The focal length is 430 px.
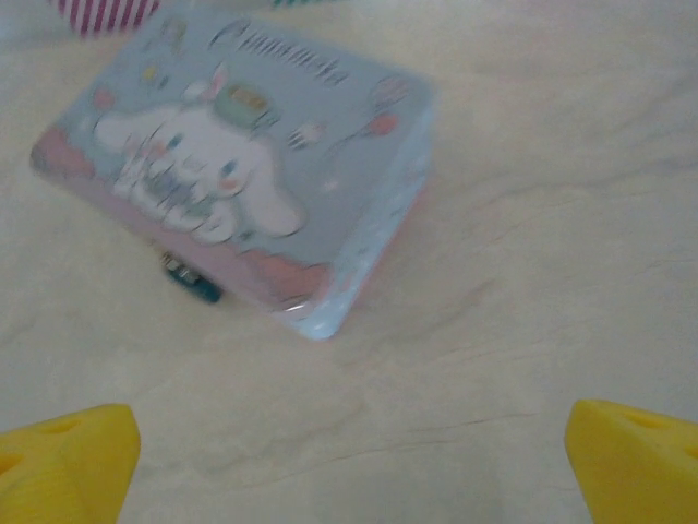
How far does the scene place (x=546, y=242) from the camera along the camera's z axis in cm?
23.9

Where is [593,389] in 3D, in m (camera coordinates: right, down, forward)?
(0.123, 0.062, 0.208)

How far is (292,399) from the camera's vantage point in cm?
22.8

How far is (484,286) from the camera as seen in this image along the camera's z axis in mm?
235

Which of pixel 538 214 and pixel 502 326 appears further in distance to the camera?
pixel 538 214

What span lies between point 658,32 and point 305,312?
0.301 metres

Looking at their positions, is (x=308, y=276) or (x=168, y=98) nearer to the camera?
(x=308, y=276)

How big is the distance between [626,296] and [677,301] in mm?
24

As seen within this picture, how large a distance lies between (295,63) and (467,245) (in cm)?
13.4

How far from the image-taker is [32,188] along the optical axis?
30.9 centimetres

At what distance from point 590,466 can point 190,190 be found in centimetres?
17.8

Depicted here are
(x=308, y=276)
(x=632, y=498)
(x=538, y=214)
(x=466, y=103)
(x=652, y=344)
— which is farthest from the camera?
(x=466, y=103)

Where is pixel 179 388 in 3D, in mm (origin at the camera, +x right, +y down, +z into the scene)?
(-92, 70, 238)

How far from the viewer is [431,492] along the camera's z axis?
0.202 meters

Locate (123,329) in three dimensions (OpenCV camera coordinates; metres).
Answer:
(-0.133, 0.040, 0.257)

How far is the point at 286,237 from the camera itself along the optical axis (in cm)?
17.9

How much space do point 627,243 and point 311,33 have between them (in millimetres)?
262

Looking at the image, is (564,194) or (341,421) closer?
(341,421)

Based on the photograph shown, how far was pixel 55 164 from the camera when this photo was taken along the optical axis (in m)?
0.212

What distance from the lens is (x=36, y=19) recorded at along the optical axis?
14.08 inches

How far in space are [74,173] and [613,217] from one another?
0.286 metres

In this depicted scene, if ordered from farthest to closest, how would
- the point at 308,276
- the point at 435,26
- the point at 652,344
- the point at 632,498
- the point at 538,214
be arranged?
the point at 435,26, the point at 538,214, the point at 652,344, the point at 308,276, the point at 632,498

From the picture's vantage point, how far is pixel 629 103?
0.867ft
